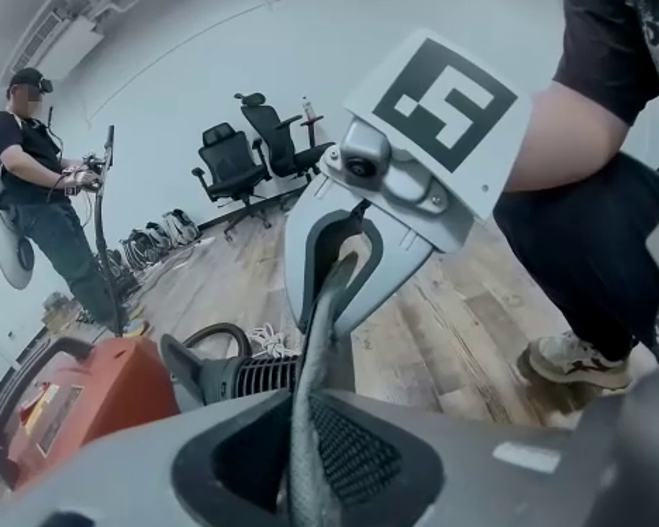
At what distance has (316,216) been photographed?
0.470ft

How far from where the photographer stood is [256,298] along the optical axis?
0.91 meters

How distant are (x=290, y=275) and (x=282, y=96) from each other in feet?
8.31

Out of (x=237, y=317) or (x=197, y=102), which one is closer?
(x=237, y=317)

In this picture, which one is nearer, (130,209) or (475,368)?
(475,368)

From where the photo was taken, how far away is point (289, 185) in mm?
2432

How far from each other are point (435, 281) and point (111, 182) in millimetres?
3705

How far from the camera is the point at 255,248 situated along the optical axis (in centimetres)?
142.3

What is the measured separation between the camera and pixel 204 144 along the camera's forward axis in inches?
74.76

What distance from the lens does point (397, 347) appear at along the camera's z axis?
0.56 m

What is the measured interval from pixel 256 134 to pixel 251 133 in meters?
0.07

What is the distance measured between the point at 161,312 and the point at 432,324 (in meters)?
1.38

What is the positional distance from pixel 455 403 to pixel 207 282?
131.9 centimetres

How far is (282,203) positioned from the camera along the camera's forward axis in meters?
2.24

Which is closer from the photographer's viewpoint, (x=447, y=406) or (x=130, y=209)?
(x=447, y=406)

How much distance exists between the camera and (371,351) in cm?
56.5

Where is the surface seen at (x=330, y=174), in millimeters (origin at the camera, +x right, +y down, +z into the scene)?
(1, -59, 138)

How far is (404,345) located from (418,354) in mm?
46

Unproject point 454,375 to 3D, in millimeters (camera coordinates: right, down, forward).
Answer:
(311, 261, 447)

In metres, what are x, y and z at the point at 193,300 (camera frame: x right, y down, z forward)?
(-0.758, 0.200, 1.024)

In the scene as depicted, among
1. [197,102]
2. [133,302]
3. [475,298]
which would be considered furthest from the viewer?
[197,102]

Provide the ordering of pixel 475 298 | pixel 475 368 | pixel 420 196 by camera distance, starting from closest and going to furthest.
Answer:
1. pixel 420 196
2. pixel 475 368
3. pixel 475 298

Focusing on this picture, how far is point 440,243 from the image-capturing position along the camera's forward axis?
0.13 metres
